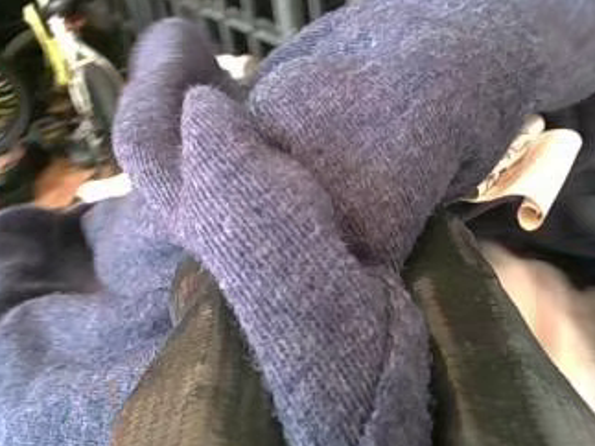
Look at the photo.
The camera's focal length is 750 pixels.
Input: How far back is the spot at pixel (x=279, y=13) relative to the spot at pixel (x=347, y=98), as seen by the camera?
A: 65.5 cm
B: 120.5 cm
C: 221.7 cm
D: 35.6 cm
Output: B: 120.5 cm
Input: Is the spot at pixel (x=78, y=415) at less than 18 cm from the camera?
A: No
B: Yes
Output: B: Yes
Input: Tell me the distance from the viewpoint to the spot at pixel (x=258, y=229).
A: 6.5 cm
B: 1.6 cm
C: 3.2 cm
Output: A: 6.5 cm
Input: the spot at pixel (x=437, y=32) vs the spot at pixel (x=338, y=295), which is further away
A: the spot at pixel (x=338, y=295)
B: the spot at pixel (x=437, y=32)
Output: B: the spot at pixel (x=437, y=32)
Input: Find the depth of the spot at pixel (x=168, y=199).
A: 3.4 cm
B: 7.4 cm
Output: B: 7.4 cm
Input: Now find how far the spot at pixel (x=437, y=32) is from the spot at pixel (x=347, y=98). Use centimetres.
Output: 1.7 cm
